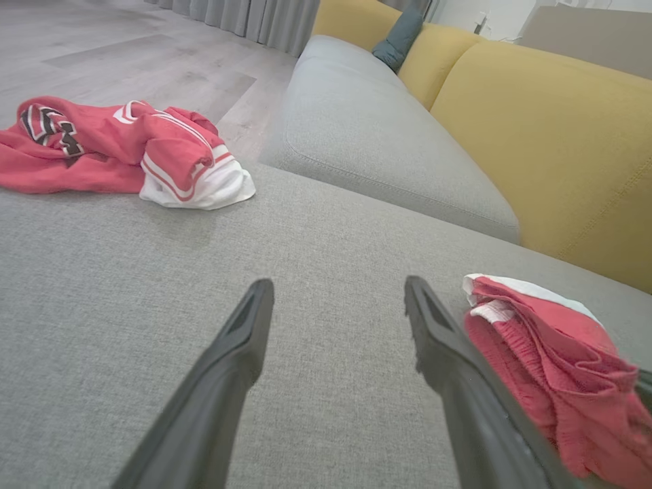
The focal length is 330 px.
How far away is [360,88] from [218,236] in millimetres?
972

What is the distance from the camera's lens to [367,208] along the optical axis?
419 mm

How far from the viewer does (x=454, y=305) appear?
291 mm

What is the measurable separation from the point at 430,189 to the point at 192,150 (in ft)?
1.635

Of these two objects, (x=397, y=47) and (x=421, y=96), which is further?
(x=397, y=47)

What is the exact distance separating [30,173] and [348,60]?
1622mm

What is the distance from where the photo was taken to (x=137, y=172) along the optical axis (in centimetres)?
28.9

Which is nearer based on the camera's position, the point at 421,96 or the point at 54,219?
the point at 54,219

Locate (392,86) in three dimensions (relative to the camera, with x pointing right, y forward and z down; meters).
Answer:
(0.292, 1.457, -0.687)

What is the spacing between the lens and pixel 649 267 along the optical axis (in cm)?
65.0

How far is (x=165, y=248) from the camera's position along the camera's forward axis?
24.6 centimetres

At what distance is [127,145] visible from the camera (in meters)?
0.273

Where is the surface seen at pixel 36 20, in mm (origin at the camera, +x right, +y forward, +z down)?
(-1518, 1730, -1176)

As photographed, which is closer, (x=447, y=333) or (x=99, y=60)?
(x=447, y=333)

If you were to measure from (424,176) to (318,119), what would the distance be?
254 mm

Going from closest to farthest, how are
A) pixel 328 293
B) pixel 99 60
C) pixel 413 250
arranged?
pixel 328 293, pixel 413 250, pixel 99 60

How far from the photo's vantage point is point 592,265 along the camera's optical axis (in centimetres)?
65.3

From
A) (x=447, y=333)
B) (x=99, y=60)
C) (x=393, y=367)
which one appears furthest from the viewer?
(x=99, y=60)

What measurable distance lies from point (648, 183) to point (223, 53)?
266.8cm

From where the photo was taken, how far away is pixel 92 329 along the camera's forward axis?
18.3cm

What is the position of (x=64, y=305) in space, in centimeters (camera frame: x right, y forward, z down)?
(-15.1, 19.0, 3.5)

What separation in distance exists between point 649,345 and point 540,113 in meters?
0.672

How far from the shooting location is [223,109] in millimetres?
1611
